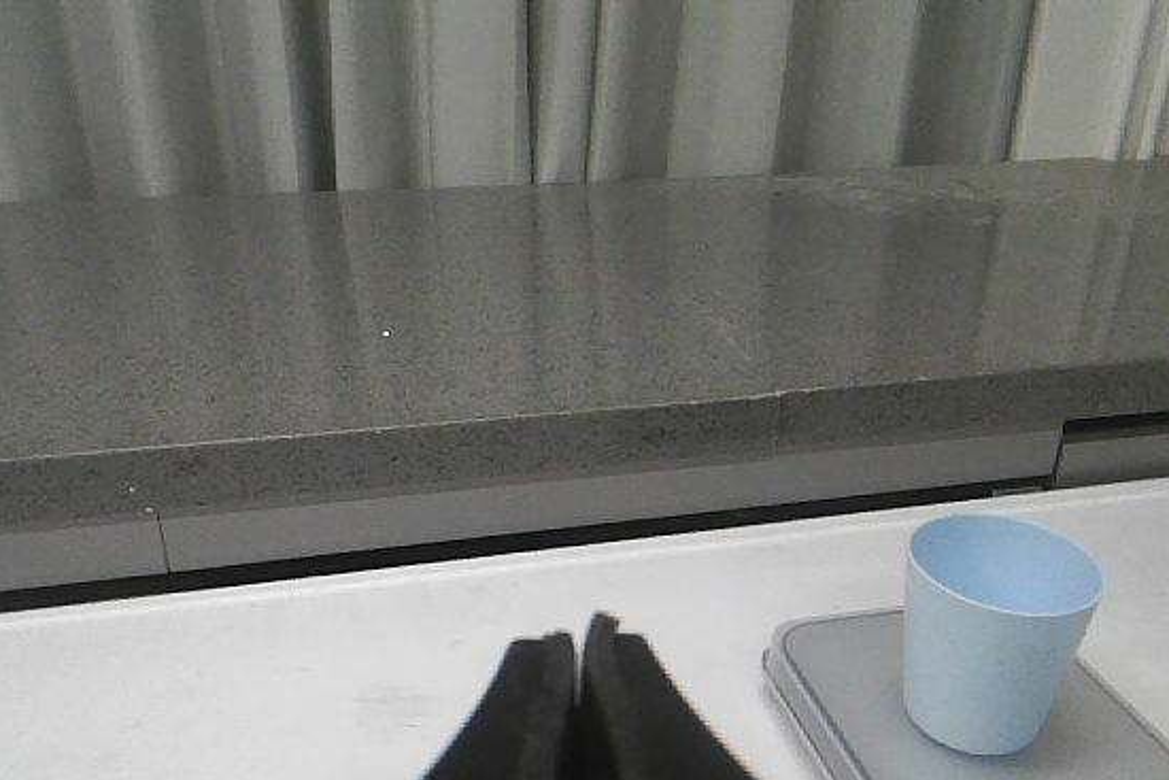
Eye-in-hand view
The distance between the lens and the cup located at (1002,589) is 456 mm.
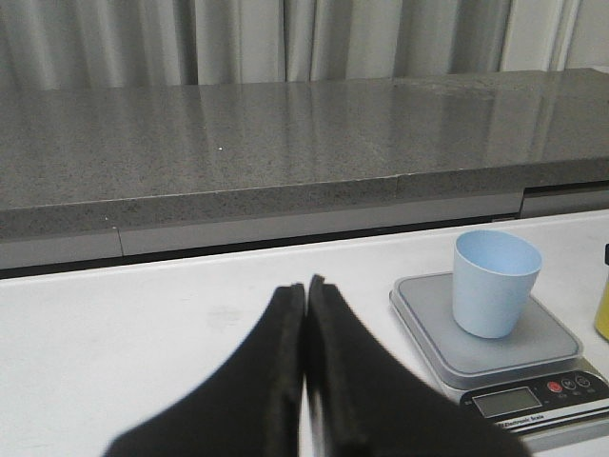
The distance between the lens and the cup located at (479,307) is 427 mm.
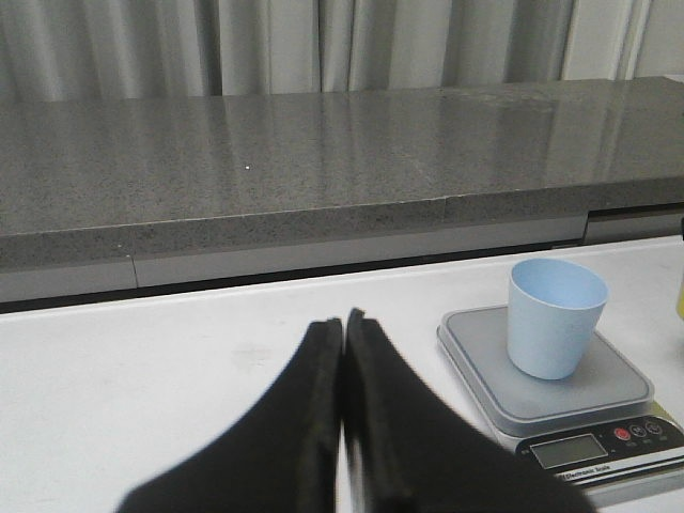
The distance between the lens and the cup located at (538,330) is 420 mm.
